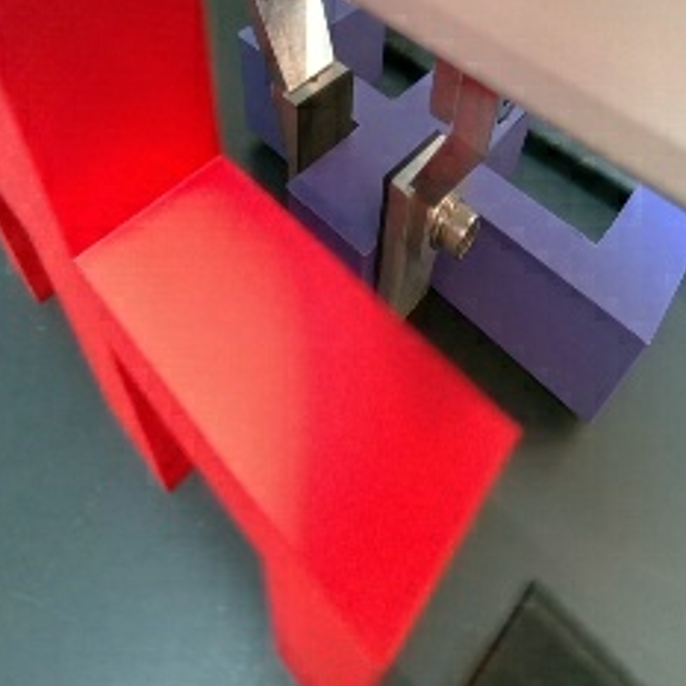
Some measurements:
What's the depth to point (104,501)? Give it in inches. It's roughly 4.8 inches from the lens.
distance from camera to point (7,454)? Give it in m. Looks like 0.125 metres.
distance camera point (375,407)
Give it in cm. Depth: 6.2 centimetres.
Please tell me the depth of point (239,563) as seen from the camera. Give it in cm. I'd say 11.7 centimetres.
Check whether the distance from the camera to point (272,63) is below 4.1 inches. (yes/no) No.
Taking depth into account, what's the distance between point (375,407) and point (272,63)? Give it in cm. It comes to 10.4 centimetres.
